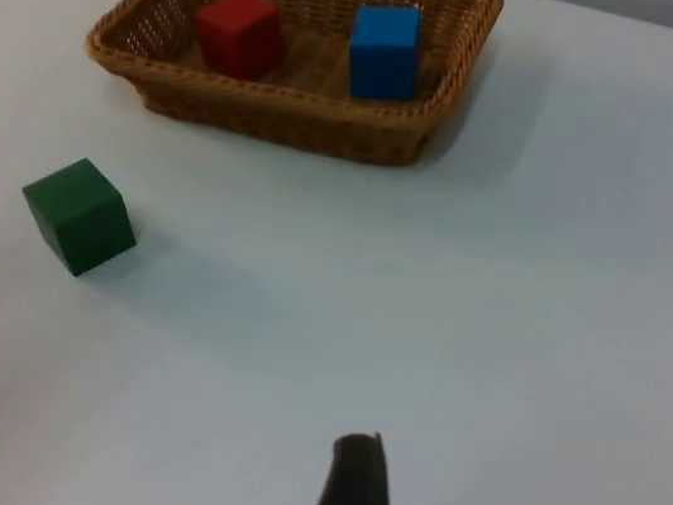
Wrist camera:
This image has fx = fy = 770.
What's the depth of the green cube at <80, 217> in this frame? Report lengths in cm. ~49.4 centimetres.
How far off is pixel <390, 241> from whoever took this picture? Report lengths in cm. ~53.5 centimetres.
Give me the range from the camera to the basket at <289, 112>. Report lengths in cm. ~54.7 centimetres.
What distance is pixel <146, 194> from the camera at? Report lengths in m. ~0.576 metres.
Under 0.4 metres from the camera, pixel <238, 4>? No.
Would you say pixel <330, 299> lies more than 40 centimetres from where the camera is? Yes.
